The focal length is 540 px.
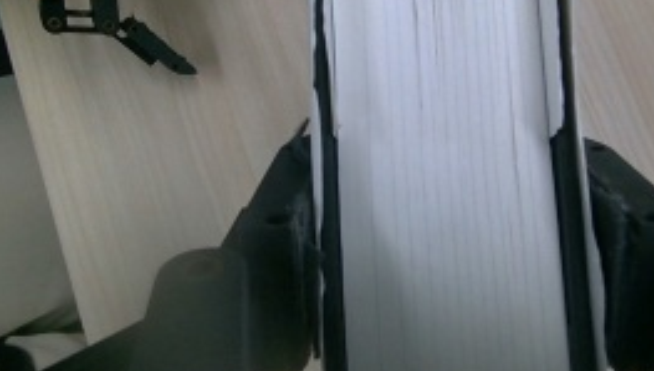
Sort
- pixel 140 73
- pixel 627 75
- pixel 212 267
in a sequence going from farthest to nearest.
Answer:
pixel 140 73 > pixel 627 75 > pixel 212 267

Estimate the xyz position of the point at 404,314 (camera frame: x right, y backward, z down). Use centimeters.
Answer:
(1.2, -8.1, 1.9)

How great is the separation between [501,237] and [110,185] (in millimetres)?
268

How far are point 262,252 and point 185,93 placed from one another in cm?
24.8

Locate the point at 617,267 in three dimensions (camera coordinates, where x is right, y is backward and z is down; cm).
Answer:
(4.2, -7.4, 1.2)

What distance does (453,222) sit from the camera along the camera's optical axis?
8.1cm

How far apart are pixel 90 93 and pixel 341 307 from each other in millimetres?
274

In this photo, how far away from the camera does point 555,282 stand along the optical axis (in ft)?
0.259

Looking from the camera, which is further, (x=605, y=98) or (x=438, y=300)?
(x=605, y=98)

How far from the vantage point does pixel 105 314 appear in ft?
0.987

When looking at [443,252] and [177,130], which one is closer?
[443,252]

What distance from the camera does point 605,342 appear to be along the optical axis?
0.255 feet

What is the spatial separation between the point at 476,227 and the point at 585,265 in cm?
1.8

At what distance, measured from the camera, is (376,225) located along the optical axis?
8.2cm

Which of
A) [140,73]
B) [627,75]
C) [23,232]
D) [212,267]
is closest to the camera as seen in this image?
[212,267]

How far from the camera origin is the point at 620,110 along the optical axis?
27.4 centimetres

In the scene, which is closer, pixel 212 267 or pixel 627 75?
pixel 212 267

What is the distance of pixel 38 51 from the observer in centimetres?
31.9

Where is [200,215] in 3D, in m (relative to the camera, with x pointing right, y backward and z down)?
(-0.066, -0.300, 0.015)

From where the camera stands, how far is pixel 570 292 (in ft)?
0.258

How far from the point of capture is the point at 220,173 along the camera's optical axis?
0.988 feet

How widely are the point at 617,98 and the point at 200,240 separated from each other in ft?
0.779

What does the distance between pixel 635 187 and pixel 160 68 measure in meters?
0.278
